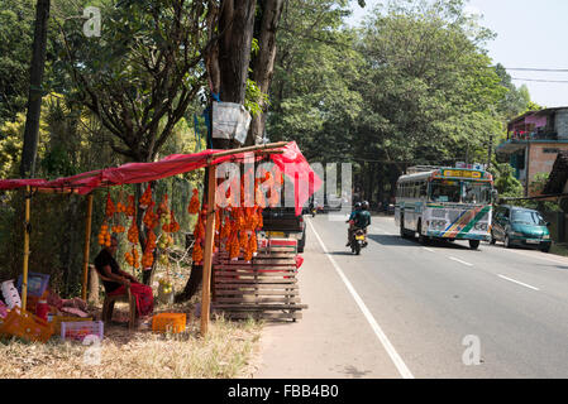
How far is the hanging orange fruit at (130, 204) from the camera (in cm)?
854.7
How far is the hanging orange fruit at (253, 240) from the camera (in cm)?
850.0
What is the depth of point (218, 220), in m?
8.961
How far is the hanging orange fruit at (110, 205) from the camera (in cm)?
853.1
